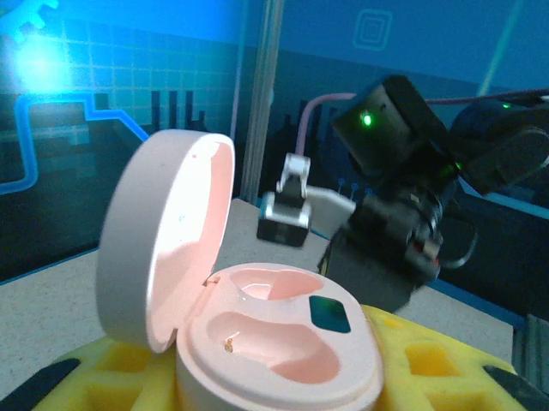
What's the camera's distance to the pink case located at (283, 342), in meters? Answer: 0.066 m
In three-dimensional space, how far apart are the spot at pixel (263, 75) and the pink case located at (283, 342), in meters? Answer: 0.869 m
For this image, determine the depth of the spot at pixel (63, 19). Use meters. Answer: 0.497 m
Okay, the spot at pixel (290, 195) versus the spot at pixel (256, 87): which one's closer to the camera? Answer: The spot at pixel (290, 195)
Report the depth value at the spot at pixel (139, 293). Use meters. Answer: 0.050 m
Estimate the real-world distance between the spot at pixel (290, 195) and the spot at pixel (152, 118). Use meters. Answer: 0.530 m
